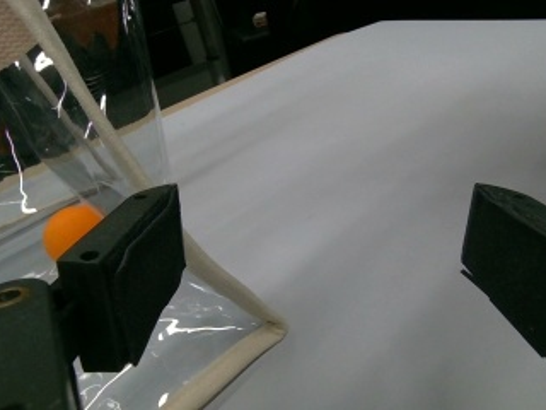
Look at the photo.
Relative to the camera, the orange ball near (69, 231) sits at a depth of 230 mm.
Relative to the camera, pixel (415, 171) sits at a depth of 257 mm.
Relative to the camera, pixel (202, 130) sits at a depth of 403 mm.
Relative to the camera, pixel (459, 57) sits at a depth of 430 mm.
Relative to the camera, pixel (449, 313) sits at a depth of 162 mm.
